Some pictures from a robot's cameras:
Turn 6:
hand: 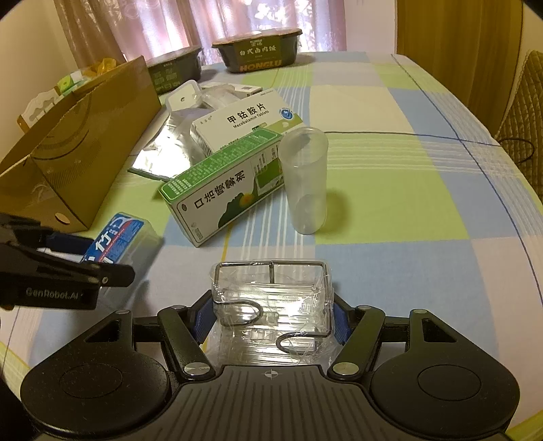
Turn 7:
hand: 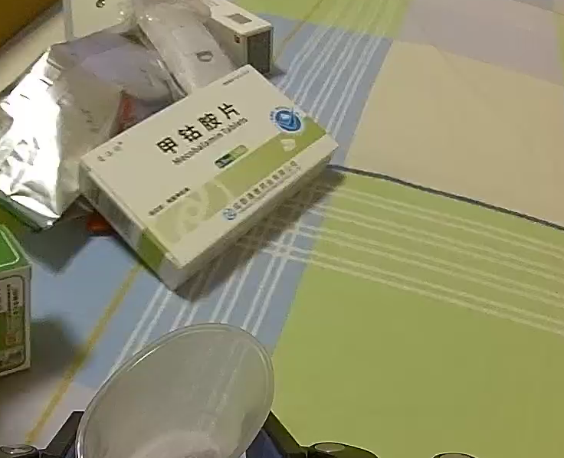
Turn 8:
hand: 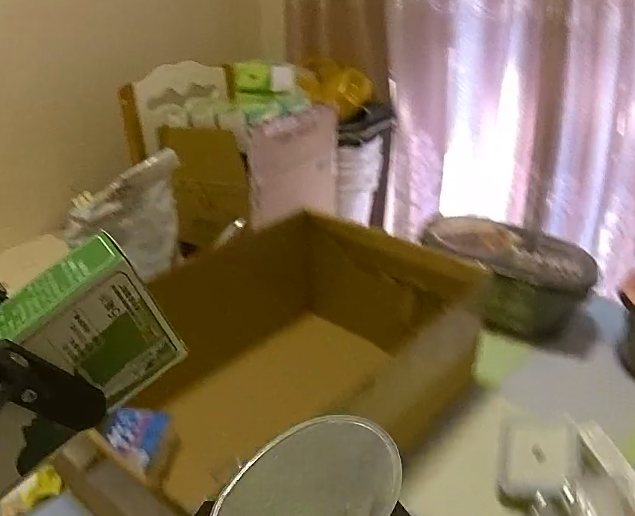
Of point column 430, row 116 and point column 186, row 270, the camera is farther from point column 430, row 116.
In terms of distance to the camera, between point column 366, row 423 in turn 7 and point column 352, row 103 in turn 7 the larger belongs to point column 352, row 103 in turn 7.
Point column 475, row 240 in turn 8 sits 60.9cm from the camera.
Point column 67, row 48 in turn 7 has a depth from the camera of 29.0cm.
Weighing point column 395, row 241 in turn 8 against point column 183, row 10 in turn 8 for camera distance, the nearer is point column 395, row 241 in turn 8.
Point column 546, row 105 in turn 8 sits 141.3cm from the camera.
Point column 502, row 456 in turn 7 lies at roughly 21.0cm from the camera.
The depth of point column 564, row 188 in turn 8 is 148.1cm.
